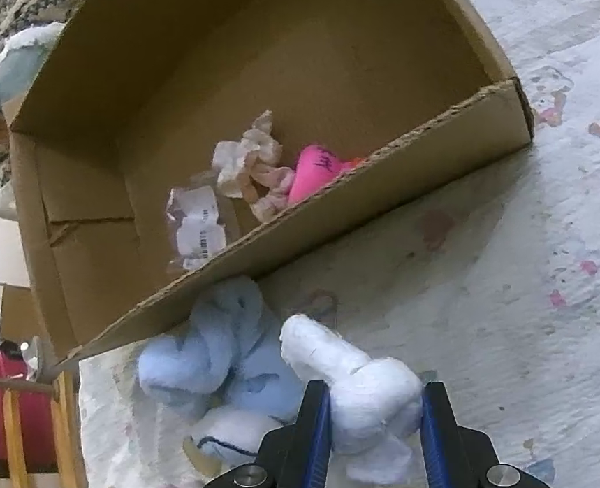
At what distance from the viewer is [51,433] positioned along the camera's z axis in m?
1.421

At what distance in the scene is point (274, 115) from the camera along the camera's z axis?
0.252m

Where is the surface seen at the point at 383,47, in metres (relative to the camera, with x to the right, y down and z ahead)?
(0.040, -0.106, 0.212)

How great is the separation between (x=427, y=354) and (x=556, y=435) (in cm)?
6.3

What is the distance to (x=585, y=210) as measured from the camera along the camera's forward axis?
12.9 centimetres

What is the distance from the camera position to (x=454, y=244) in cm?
17.0

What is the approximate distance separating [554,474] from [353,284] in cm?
12.6

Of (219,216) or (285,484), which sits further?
(219,216)

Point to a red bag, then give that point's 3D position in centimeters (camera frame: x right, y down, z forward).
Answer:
[36, 421], at (-110.1, 65.9, 139.4)

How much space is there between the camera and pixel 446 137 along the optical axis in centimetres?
11.6

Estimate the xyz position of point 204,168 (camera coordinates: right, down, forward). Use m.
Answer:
(-0.066, -0.052, 0.287)

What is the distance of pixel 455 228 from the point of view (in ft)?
0.569

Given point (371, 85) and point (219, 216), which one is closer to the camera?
point (371, 85)

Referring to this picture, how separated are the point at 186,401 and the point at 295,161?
141 millimetres

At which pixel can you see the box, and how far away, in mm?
[269,34], 253 mm

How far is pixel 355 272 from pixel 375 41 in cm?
12.5

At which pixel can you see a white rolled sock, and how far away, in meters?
(367, 398), 0.109 meters

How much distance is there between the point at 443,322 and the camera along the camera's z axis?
6.42 inches

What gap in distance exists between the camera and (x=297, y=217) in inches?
5.41
